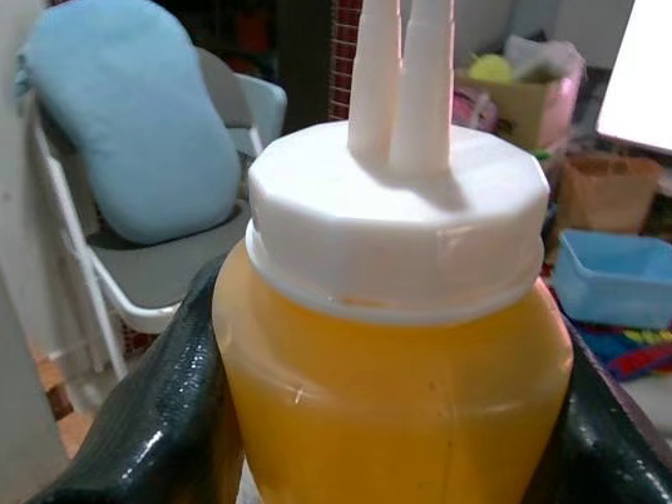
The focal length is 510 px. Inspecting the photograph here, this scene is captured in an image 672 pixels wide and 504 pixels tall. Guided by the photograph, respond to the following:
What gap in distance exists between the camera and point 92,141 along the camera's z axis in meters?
0.890

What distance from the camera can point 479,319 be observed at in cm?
6.1

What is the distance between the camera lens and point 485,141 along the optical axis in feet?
0.239

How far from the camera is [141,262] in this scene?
3.078 feet

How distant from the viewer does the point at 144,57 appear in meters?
0.935

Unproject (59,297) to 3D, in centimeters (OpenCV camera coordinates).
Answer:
(-63.2, 10.4, 112.5)

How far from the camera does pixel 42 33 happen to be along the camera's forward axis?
863mm

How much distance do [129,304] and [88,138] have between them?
12.40 inches

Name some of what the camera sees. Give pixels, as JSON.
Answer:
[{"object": "upright yellow bottle", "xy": [391, 384]}]

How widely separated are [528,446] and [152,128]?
3.245ft

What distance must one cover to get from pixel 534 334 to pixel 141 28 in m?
1.054

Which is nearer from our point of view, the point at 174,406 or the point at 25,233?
the point at 174,406

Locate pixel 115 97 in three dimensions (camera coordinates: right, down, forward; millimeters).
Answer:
(-404, -284, 906)

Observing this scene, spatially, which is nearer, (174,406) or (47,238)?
(174,406)

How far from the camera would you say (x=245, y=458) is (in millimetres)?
72

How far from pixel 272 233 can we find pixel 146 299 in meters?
0.840

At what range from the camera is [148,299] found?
2.742ft

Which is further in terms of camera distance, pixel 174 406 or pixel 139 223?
pixel 139 223
